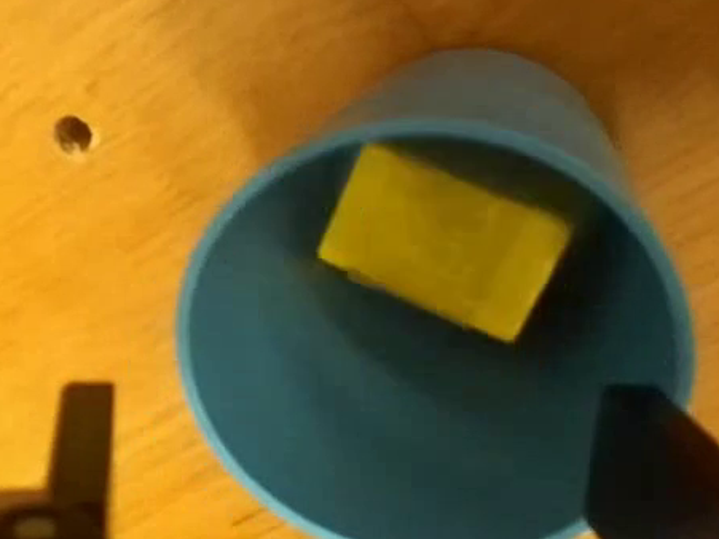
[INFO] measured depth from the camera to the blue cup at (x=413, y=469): 20.4 cm
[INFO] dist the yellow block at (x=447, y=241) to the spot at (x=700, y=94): 7.8 cm
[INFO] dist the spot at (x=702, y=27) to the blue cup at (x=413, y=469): 10.6 cm
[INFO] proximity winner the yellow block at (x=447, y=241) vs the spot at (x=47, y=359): The yellow block at (x=447, y=241)
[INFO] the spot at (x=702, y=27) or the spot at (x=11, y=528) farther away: The spot at (x=702, y=27)
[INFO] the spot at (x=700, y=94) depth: 25.0 cm
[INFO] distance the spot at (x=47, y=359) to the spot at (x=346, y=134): 16.7 cm
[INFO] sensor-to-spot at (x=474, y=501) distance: 19.6 cm
